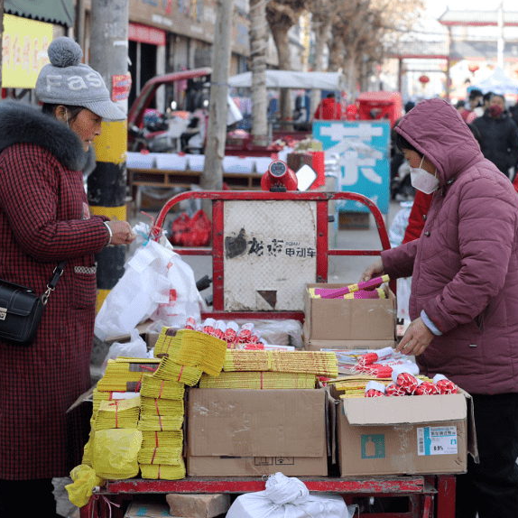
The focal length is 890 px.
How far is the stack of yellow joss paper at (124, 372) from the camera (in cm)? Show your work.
Opposite edges: (97, 389), (160, 359)
Physical size ≈ 25.0 cm
Size in the image = sqrt((160 - 97)^2 + (389 - 359)^2) = 70 px
Depth = focal length * physical size / size in the image = 890 * 25.0 / 70 = 317.9 cm
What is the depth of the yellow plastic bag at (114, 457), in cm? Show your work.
Opposite edges: (117, 428), (117, 479)
Physical size ≈ 16.5 cm
Size in the image = 479 - 428 = 51 px
Depth = focal length * physical size / size in the image = 890 * 16.5 / 51 = 287.9 cm
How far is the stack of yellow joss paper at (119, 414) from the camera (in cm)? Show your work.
Opposite edges: (93, 416), (139, 412)
Physical size ≈ 15.4 cm
Size in the image = sqrt((139 - 93)^2 + (416 - 412)^2) = 46 px
Depth = focal length * physical size / size in the image = 890 * 15.4 / 46 = 298.0 cm
